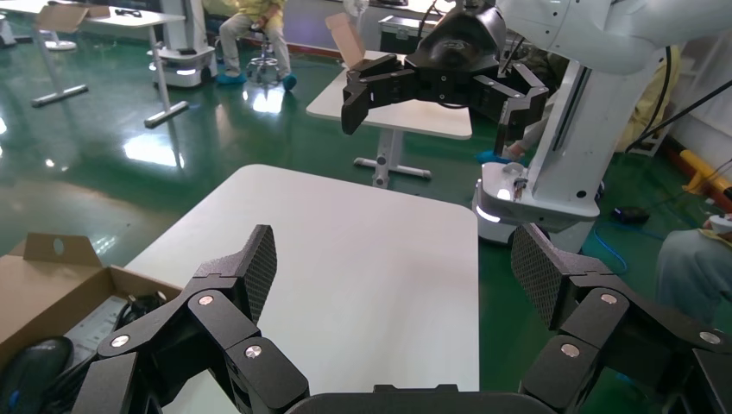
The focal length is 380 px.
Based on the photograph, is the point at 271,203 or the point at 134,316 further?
the point at 271,203

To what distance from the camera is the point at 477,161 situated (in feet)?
8.24

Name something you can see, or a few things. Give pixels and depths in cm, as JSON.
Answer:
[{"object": "box", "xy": [38, 285], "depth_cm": 51.1}]

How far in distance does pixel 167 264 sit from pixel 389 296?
378mm

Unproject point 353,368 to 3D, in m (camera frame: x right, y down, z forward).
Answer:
(-0.018, 0.213, 0.508)

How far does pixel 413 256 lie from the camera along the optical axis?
712 mm

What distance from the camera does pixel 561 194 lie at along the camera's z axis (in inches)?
63.15

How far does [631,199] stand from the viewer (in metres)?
2.34

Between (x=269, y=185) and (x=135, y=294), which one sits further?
(x=269, y=185)

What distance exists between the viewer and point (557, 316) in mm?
124

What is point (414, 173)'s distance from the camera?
7.332 feet

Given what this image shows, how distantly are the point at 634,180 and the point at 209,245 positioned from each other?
2851mm

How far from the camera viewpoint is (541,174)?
5.189 feet

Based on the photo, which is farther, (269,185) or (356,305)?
(269,185)

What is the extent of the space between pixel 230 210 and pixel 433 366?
0.51 metres

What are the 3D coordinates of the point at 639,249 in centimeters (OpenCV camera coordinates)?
(137.6, 19.2, 188.3)

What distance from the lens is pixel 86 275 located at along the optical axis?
528 millimetres

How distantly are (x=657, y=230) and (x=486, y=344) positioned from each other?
1.40m
